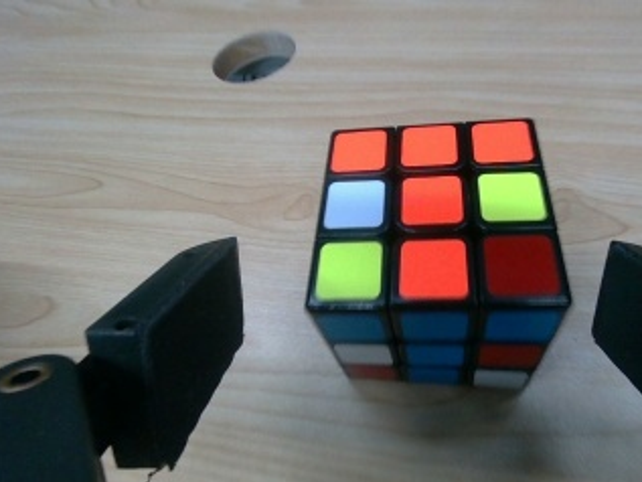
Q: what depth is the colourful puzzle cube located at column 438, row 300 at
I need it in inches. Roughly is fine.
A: 4 in.
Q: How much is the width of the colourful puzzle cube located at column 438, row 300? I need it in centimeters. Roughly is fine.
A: 5 cm.
